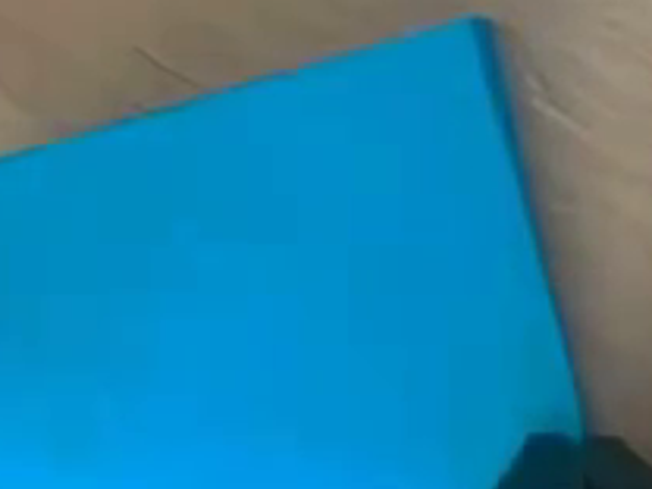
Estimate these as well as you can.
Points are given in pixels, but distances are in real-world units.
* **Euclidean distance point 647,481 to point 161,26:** 79 mm.
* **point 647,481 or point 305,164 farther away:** Point 305,164.
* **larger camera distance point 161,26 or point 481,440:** Point 161,26.
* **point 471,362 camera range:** 107 mm.
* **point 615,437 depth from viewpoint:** 100 mm.
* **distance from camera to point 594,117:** 102 mm.
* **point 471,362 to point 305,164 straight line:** 27 mm.
